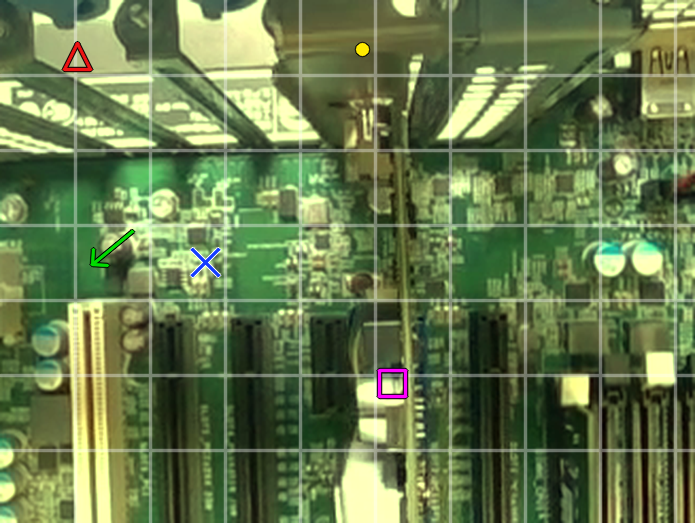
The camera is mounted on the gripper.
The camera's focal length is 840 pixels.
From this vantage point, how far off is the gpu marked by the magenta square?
0.154 m
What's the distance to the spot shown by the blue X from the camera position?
0.222 m
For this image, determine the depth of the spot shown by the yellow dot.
0.112 m
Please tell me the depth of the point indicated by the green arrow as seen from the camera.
0.222 m
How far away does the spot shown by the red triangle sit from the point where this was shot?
0.121 m
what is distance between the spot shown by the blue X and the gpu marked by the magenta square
0.085 m
